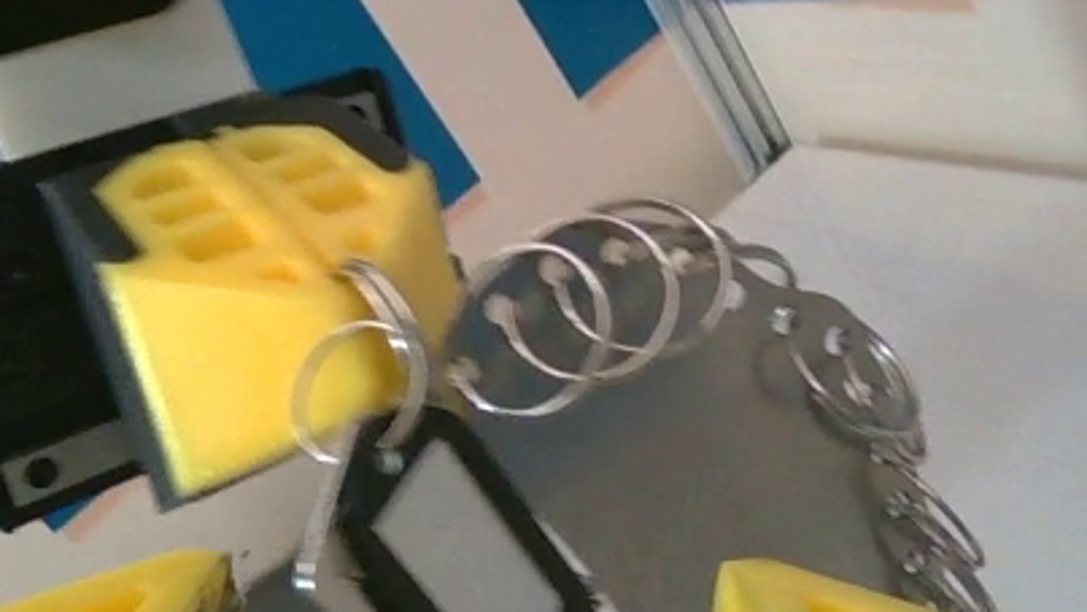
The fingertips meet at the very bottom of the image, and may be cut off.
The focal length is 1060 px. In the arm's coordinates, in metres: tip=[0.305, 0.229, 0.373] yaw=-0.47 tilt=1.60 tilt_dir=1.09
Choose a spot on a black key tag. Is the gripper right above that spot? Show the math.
Black key tag: at (462, 575)
Spot straight below the gripper: below the image
Gap right in the image ~ -0.010 m
Gap up in the image ~ 0.023 m
Image right, in the arm's axes = (cos(yaw), sin(yaw)) = (cos(-0.47), sin(-0.47)) = (0.892, -0.453)
Image up, in the arm's axes = (-sin(yaw), cos(yaw)) = (0.453, 0.892)
Move = gap right * image right + gap up * image up = -0.010 * (0.892, -0.453) + 0.023 * (0.453, 0.892) = (0.001, 0.025) m
Target = tip + move = (0.305, 0.229) + (0.001, 0.025) = (0.306, 0.254) m
Length of the move = sqrt(0.001**2 + 0.025**2) = 0.025 m
Lined up (within 0.02 m)? 0.025 >= 0.02, so no
